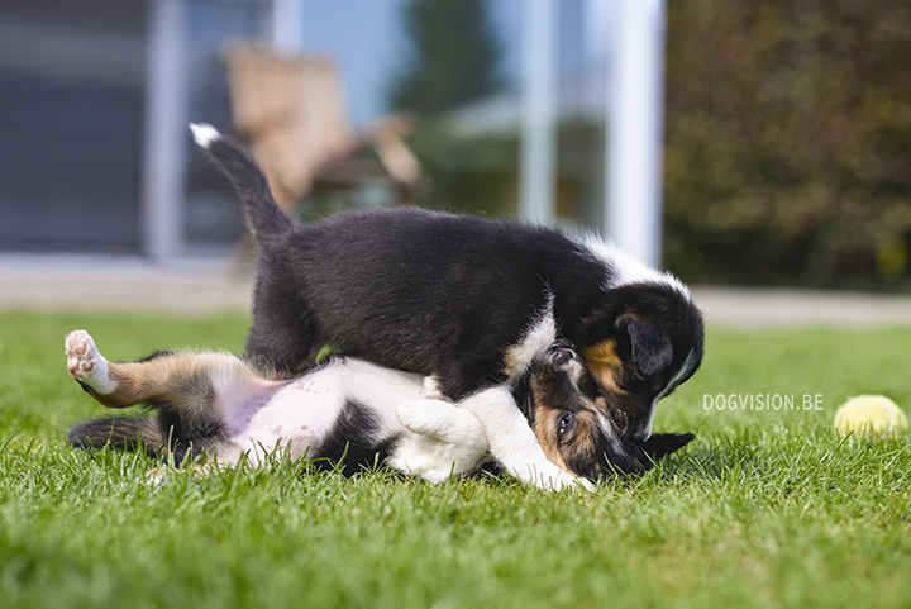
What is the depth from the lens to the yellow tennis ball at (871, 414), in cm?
295.3
